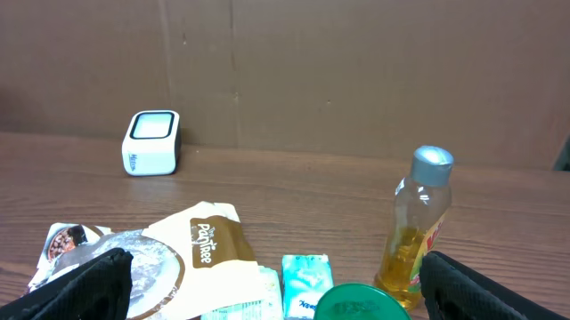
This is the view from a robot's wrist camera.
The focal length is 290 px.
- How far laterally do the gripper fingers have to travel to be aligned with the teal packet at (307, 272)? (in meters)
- Just about 0.025 meters right.
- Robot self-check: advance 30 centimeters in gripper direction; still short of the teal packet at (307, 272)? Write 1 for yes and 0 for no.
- 0
